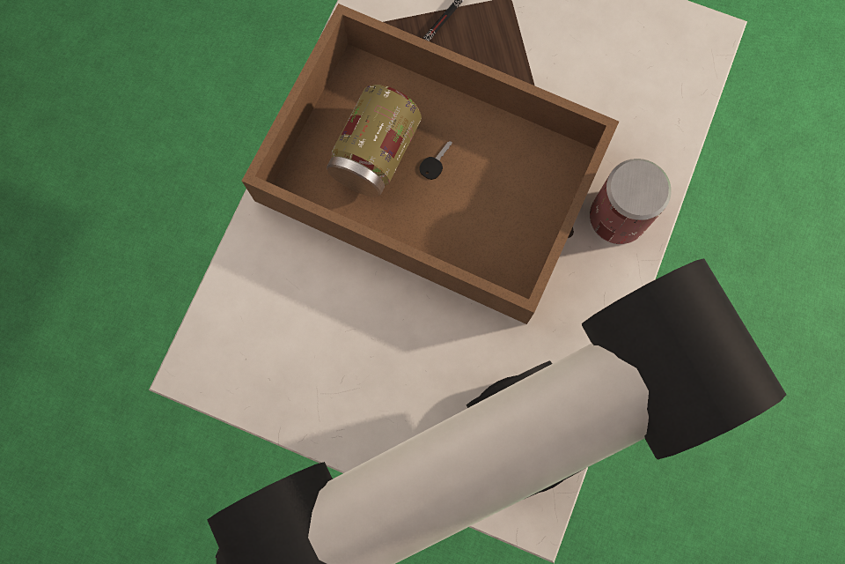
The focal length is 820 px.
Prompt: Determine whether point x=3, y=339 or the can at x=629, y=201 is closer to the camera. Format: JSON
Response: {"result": "can at x=629, y=201"}

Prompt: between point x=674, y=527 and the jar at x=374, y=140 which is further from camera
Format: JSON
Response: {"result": "point x=674, y=527"}

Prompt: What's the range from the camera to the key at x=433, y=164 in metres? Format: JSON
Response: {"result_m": 1.05}

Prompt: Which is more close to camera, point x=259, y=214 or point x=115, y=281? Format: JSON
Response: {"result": "point x=259, y=214"}

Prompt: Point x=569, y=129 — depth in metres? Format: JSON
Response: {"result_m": 1.04}

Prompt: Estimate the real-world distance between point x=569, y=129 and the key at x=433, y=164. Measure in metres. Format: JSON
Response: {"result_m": 0.18}

